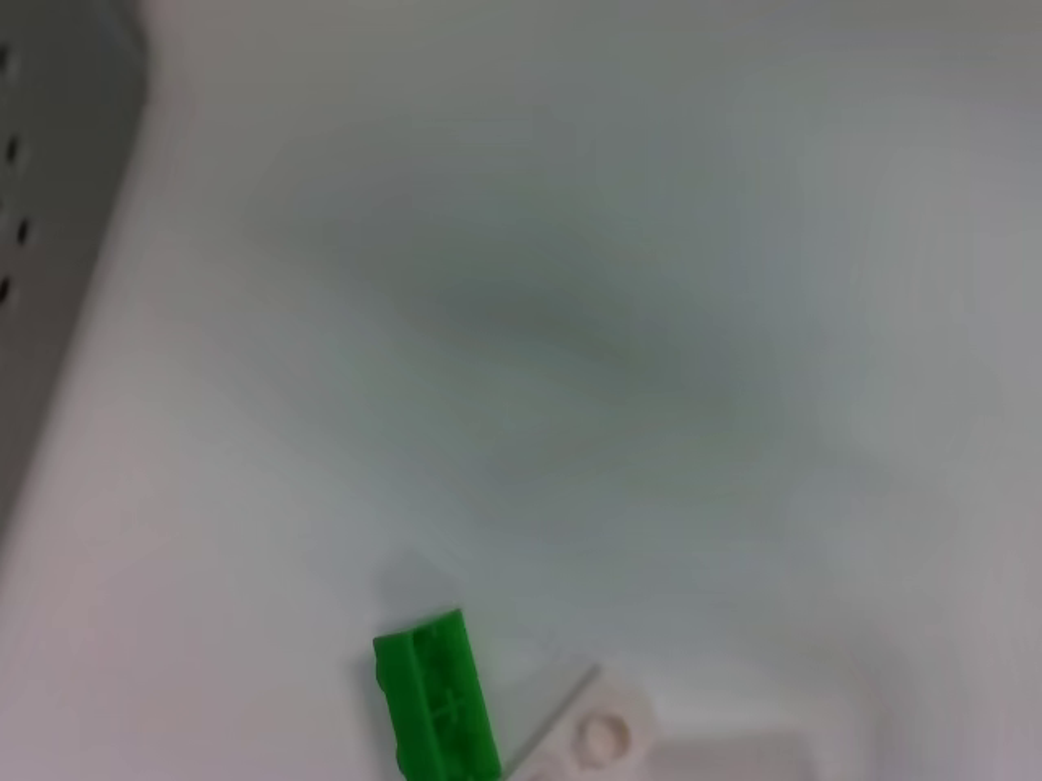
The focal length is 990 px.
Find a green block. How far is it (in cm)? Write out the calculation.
Location: (437, 698)
Edge pixels: (390, 715), (483, 692)
Apparent size = √((483 - 390)² + (715 - 692)²) = 96 px
Physical size ≈ 1.8 cm
Depth = focal length · physical size / apparent size = 990 · 1.8 / 96 = 18.6 cm
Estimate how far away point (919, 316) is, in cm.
19.9
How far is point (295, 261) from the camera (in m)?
0.201
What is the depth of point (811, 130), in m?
0.202
